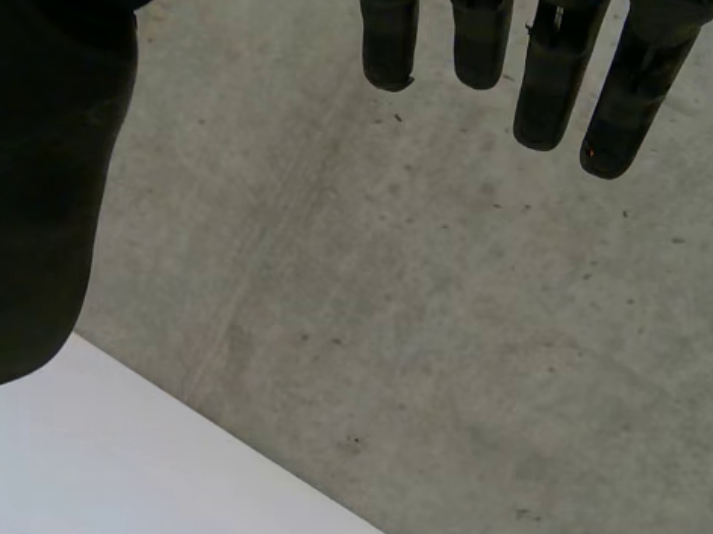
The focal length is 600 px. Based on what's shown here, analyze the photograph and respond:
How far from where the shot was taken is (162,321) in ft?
2.439

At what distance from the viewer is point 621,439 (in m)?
0.621

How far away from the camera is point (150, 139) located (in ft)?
2.437

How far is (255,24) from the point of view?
0.709 metres

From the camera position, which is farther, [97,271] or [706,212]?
[97,271]

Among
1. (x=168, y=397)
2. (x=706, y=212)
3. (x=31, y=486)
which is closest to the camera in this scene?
(x=31, y=486)

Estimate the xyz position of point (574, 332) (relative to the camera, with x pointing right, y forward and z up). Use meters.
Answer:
(0.233, 0.631, -0.070)

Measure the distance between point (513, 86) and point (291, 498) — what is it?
0.509 meters

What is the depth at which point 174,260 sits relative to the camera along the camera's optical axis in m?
0.738

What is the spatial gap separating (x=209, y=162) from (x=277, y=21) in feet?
0.594

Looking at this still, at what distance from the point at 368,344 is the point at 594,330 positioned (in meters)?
0.246

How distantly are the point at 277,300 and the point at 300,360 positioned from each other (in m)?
0.076

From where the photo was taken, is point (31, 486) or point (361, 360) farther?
point (361, 360)

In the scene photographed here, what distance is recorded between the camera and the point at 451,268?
660mm

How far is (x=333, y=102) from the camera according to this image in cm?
68.9

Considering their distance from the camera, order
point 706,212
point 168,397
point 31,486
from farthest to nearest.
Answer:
point 168,397 → point 706,212 → point 31,486

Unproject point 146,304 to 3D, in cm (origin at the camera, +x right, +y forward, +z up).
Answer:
(-26.3, 74.8, -4.8)

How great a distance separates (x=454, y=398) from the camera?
661 millimetres

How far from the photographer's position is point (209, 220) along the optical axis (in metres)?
0.726

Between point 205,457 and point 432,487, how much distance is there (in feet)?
0.842

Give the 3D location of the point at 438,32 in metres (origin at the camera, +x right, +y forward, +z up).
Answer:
(0.089, 0.660, 0.255)

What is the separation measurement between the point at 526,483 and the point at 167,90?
62.3 centimetres
